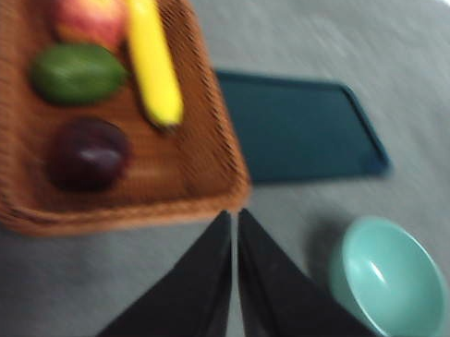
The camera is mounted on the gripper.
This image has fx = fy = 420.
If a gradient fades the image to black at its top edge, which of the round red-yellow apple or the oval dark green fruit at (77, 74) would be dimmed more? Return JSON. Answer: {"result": "the round red-yellow apple"}
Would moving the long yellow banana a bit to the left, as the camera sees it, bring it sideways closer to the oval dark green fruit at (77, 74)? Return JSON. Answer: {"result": "yes"}
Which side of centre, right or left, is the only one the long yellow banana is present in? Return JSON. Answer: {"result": "left"}
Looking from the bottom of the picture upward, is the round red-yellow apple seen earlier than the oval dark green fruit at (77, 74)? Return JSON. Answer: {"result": "no"}
